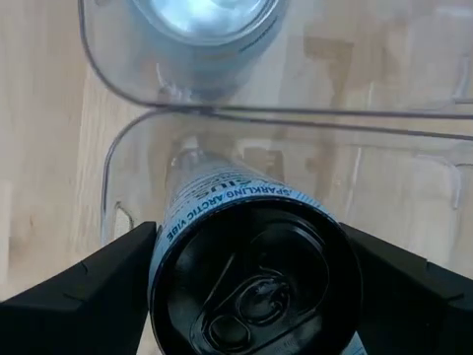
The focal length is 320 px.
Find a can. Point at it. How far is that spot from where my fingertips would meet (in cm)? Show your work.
Where the fingertips would meet: at (251, 236), depth ≈ 11.0 cm
Can: at (254, 292), depth ≈ 7.9 cm
Forward = object depth - fingertip depth = 7.9 - 11.0 = -3.1 cm
Right of the fingertips ≈ -0.2 cm
Down from the fingertips ≈ 0.9 cm
Distance = sqrt(forward^2 + right^2 + down^2) = sqrt((-3.1)^2 + (-0.2)^2 + 0.9^2) = 3.2 cm
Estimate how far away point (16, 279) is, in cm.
24.8
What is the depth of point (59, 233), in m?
0.24
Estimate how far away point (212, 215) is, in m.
0.08
